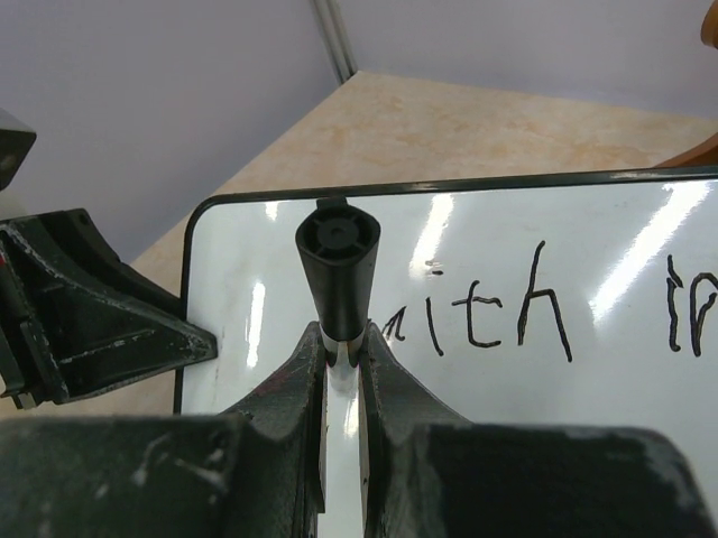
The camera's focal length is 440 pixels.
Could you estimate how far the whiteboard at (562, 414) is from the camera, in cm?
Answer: Approximately 18.1 centimeters.
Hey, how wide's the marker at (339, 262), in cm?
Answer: Approximately 1.3 centimeters.
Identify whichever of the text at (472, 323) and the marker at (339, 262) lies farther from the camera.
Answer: The text.
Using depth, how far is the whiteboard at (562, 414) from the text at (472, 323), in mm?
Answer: Approximately 52 millimeters.
